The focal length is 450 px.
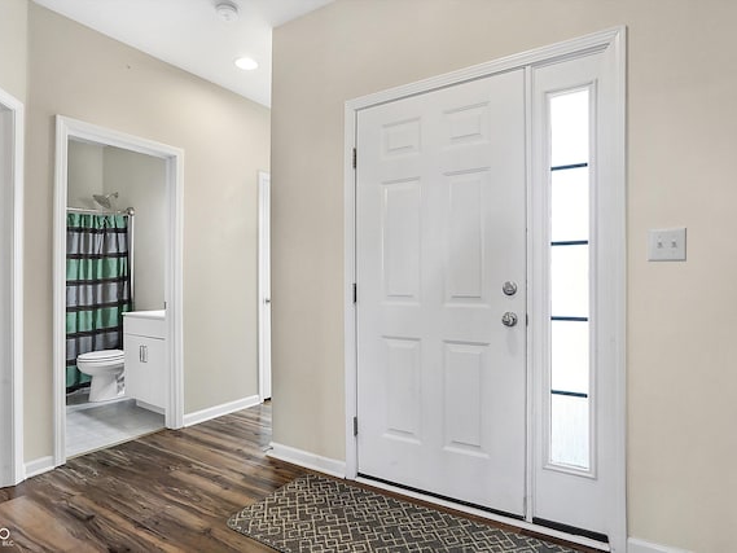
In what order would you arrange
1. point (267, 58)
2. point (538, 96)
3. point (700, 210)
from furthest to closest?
point (267, 58) > point (538, 96) > point (700, 210)

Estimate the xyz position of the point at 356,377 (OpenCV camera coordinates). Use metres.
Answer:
(-0.06, 0.54, 2.40)

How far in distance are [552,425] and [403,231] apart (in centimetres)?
112

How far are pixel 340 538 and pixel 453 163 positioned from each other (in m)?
1.70

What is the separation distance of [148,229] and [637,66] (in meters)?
4.23

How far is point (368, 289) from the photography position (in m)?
2.36

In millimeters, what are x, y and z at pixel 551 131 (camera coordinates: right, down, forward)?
(774, -614, 1853)

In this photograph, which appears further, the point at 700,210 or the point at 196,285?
the point at 196,285

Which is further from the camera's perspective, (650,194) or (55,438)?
(55,438)

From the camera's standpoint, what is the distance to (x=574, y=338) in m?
1.82

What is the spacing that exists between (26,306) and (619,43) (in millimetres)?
3150

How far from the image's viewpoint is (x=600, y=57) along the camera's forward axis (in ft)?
5.68

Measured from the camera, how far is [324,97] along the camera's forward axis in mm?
2548

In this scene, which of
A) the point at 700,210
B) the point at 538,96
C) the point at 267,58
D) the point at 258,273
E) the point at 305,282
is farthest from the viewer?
the point at 258,273

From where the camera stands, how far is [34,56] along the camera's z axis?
2573 mm

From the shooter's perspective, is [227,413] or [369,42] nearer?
[369,42]

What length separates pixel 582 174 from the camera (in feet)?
5.93

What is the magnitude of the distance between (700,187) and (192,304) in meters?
3.19

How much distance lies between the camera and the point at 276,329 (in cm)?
275

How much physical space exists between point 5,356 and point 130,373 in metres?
1.39

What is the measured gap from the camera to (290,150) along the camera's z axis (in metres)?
2.69

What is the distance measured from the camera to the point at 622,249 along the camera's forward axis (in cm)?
167

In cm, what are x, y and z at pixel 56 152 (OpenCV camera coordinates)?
(-180, -72, 265)
